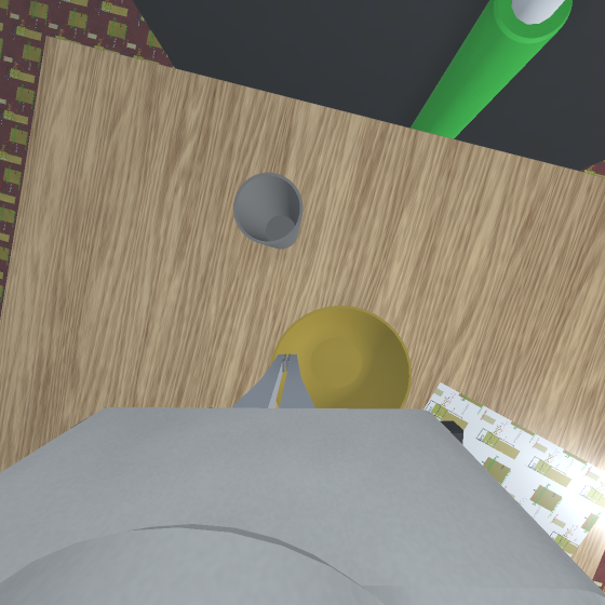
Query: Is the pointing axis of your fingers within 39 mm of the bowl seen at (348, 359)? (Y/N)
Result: N
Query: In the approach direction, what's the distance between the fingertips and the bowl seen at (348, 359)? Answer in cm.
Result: I'd say 16 cm.
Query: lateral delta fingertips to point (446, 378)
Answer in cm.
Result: Close to 21 cm to the right.
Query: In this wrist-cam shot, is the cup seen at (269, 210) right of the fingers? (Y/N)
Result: N
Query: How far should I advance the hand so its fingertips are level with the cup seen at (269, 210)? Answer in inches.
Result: I'd say 6 in.
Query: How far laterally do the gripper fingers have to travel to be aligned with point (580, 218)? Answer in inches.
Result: Estimate: 15 in to the right.
